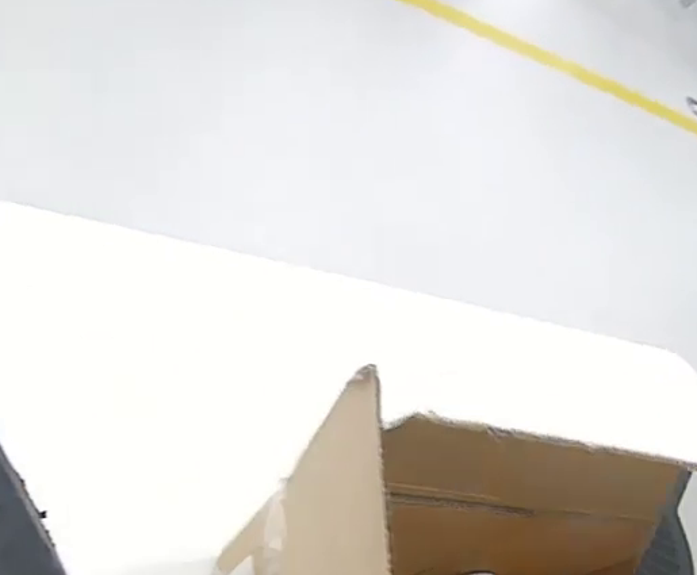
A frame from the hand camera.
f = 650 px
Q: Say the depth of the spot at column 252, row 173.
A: 1.53 m
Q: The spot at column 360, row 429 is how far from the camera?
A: 0.21 m
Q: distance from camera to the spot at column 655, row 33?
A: 3.13 m
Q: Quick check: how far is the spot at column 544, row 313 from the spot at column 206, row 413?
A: 1.41 m
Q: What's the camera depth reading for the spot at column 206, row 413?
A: 0.47 m
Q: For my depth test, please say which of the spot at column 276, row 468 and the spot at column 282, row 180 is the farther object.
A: The spot at column 282, row 180
